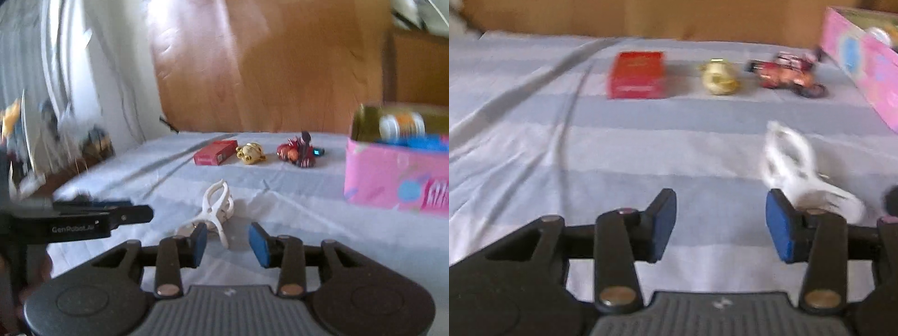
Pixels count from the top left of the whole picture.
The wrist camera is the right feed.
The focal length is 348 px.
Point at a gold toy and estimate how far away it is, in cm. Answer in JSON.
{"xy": [720, 79], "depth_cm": 32.7}
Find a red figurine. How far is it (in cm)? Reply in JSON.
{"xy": [787, 74], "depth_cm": 35.1}
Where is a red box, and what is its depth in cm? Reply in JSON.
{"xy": [636, 74], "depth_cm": 31.8}
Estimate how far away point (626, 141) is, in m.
0.256
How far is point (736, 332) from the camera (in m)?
0.051
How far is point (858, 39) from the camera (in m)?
0.377
